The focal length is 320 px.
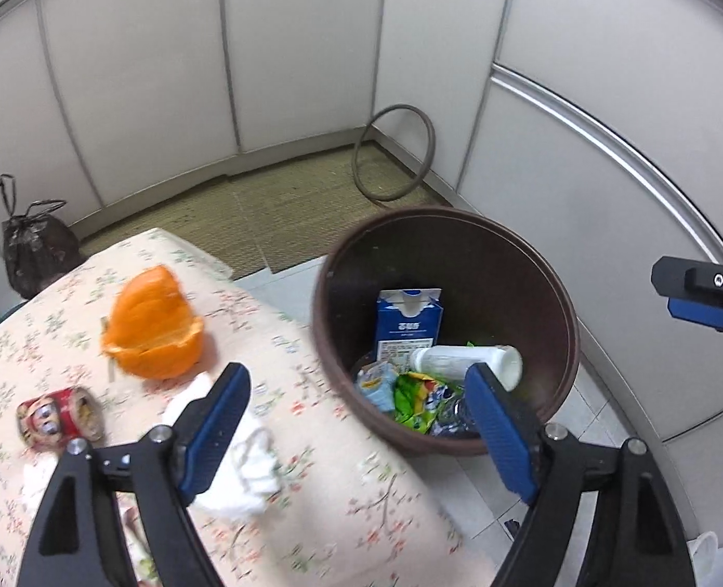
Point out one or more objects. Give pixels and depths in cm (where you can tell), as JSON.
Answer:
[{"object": "crushed red can", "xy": [58, 417]}, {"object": "white plastic bottle", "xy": [461, 360], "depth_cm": 35.9}, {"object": "brown trash bin", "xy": [557, 290], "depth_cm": 29.2}, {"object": "brown ring", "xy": [394, 152]}, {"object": "blue milk carton", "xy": [408, 321], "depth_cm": 43.5}, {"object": "tied black garbage bag", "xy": [38, 254]}]

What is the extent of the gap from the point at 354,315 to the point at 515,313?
0.654 ft

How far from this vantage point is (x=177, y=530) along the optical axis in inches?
1.56

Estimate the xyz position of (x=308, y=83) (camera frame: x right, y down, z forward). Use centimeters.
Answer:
(-13.4, -53.6, 68.0)

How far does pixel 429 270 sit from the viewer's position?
0.411 meters

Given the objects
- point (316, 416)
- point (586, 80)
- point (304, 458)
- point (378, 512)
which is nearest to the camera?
point (378, 512)

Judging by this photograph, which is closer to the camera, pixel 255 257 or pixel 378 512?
pixel 378 512

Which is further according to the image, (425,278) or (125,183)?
(125,183)

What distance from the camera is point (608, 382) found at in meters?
0.491

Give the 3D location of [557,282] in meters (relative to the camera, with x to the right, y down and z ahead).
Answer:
(0.209, -0.010, 0.293)

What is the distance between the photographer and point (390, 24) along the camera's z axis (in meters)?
0.591

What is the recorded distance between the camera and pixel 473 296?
411 mm

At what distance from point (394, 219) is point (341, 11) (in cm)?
64.2

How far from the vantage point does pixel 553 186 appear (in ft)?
1.512

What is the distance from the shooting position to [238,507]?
15.5 centimetres

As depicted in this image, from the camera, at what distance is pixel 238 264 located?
0.639 metres

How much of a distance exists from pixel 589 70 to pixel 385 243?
41.9cm

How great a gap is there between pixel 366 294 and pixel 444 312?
13.2 centimetres
